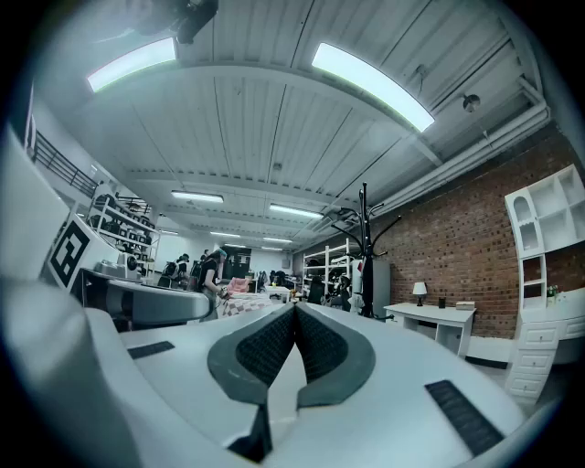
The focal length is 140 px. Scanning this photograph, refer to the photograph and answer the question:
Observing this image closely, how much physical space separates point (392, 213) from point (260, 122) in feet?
9.353

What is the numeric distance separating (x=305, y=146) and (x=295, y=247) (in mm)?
3896

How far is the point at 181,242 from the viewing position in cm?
446.9

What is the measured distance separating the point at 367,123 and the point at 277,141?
118.7cm

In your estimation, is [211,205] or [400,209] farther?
[211,205]

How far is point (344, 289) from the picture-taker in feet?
5.573

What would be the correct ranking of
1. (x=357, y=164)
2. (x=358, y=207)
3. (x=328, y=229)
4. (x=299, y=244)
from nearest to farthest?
(x=357, y=164) → (x=358, y=207) → (x=328, y=229) → (x=299, y=244)

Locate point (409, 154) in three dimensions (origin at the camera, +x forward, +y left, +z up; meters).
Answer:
(1.538, -1.727, 1.190)

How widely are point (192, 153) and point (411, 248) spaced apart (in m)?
4.104

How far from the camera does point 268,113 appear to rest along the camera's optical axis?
4.238 feet

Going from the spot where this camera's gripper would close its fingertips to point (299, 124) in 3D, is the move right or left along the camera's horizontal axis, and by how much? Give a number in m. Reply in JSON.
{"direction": "right", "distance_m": 0.065}

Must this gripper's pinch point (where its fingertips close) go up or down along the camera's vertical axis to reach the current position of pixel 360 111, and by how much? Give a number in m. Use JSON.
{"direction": "up", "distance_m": 1.419}

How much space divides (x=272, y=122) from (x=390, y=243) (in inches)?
114.69

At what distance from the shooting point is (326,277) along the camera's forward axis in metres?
3.601

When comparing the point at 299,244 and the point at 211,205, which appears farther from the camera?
the point at 299,244

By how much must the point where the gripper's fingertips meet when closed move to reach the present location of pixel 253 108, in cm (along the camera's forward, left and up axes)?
(111.2, 46.0, 149.4)

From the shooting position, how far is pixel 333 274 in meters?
3.724

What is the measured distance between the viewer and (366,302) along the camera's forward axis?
0.619 m

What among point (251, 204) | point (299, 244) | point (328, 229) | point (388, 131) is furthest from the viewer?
point (299, 244)

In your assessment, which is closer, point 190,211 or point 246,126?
point 246,126

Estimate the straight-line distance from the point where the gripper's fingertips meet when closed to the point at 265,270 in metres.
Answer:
5.399

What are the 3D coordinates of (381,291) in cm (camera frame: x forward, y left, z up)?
(218.0, -159.1, -104.0)

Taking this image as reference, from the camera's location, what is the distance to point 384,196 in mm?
2671

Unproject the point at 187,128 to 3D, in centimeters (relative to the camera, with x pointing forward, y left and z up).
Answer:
(134.7, 148.4, 147.5)

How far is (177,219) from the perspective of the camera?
4.136m

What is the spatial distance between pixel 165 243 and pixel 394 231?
285.89 inches

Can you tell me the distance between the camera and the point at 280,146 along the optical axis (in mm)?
1781
